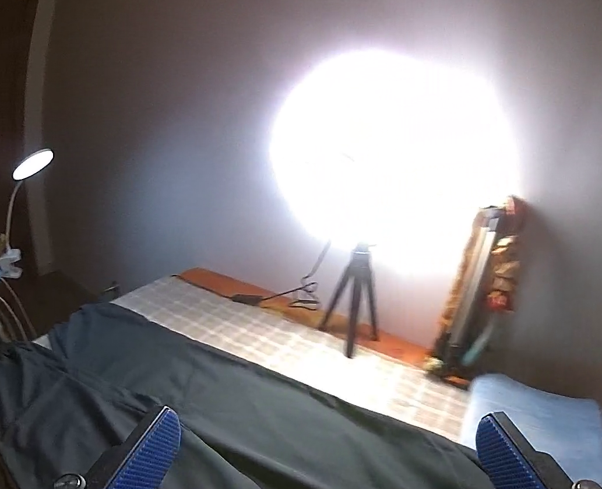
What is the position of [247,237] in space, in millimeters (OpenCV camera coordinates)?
(-112, -16, 765)

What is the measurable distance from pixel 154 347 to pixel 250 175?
377mm

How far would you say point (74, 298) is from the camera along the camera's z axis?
1218mm

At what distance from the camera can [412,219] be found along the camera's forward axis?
58.8 cm

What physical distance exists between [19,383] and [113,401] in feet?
0.601

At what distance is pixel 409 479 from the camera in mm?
351

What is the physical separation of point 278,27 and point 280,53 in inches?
2.39

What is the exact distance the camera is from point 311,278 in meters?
0.711

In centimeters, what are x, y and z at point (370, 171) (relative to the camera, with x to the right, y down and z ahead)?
(10.8, -11.9, 56.4)

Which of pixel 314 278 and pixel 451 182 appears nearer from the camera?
pixel 451 182

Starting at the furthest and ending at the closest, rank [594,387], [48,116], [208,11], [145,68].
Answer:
[48,116] → [145,68] → [208,11] → [594,387]

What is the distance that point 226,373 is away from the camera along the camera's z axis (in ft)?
1.683

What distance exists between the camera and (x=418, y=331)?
634 millimetres

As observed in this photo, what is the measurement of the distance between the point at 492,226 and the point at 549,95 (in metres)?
0.236

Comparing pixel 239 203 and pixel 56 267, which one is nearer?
pixel 239 203

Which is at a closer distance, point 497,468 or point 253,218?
point 497,468

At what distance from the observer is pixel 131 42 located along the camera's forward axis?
2.692ft

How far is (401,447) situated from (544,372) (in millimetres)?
339

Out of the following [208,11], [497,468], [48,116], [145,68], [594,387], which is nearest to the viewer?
[497,468]

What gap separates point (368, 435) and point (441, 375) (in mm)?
193

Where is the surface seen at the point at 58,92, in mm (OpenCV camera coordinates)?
(-924, -624, 1075)

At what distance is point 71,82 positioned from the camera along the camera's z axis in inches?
39.90

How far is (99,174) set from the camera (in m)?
1.015
